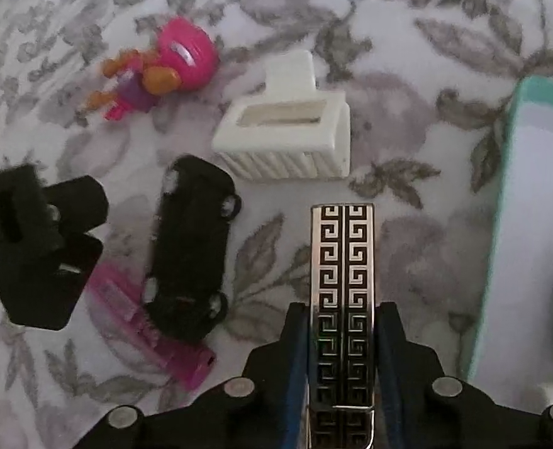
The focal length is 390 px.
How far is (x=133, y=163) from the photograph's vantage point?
0.206 metres

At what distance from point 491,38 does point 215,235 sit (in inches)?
6.52

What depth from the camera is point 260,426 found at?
0.246 feet

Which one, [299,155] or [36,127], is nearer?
[299,155]

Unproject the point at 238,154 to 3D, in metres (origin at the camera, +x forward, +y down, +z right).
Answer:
(0.152, -0.028, -0.016)

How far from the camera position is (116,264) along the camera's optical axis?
189 mm

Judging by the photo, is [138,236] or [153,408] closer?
[153,408]

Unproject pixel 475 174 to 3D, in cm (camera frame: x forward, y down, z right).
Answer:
(14.3, -2.1, 8.1)

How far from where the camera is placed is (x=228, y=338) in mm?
158

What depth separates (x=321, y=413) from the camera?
107 millimetres

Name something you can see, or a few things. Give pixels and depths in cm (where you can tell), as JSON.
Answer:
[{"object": "narrow metallic case", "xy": [341, 273], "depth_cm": 11.6}, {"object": "pink comb", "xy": [155, 330]}, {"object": "black toy car", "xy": [192, 248], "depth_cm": 15.3}]

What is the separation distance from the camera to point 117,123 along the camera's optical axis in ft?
0.730

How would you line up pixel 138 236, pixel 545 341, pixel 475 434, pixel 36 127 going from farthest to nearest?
pixel 36 127
pixel 138 236
pixel 545 341
pixel 475 434

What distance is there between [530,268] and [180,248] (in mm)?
135

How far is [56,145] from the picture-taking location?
0.789ft

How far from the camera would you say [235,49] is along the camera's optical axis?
0.208 meters

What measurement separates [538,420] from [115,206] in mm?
207
